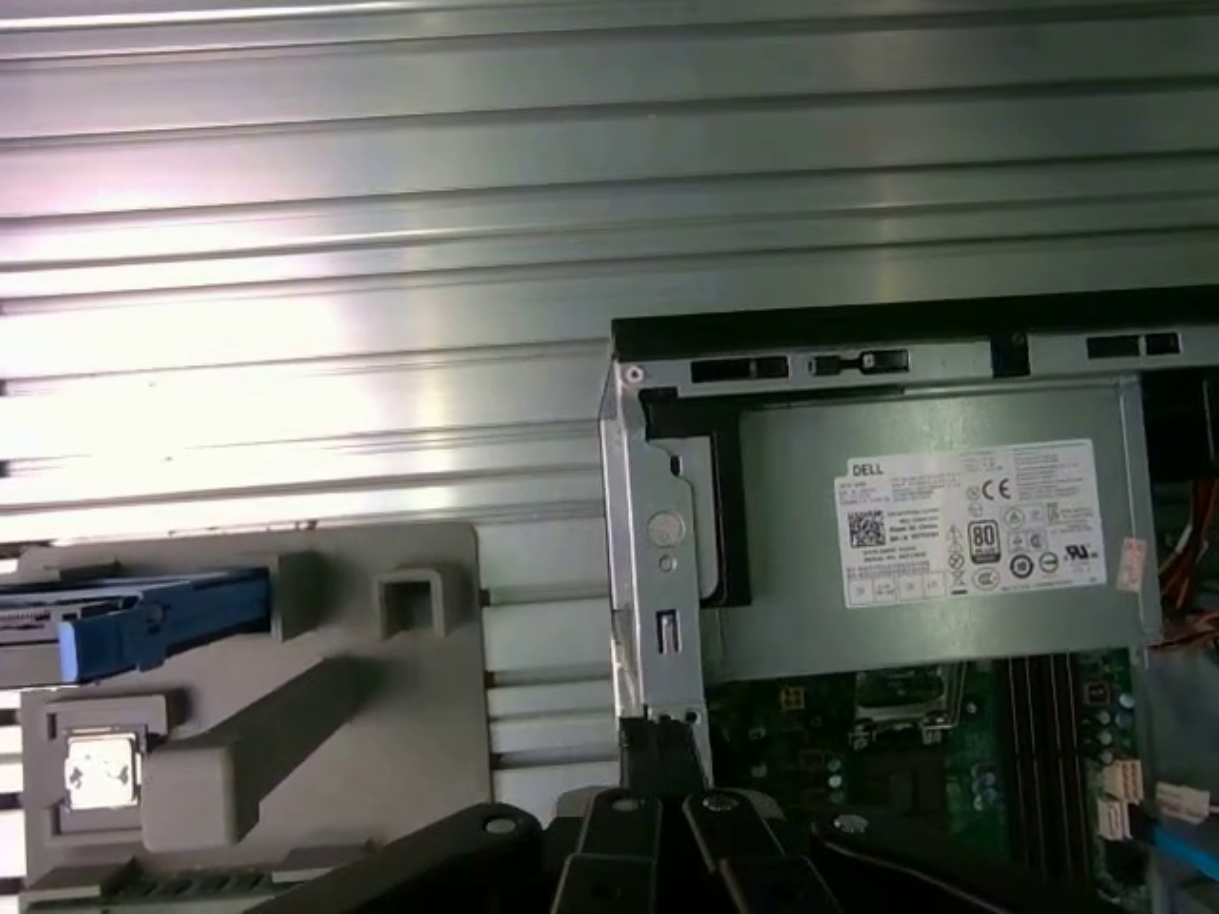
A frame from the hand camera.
The estimate for the length of the power supply is 4.7 inches.
When the ribbed table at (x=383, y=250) and the power supply are compared by camera distance, the farther is the ribbed table.
Judging by eye, the grey fixture is 13.6 inches from the camera.
The width of the power supply is 3.1 inches.
The distance from the grey fixture at (x=345, y=707) to the ribbed table is 8.7 inches.
The image puts the disk at a depth of 9.4 inches.
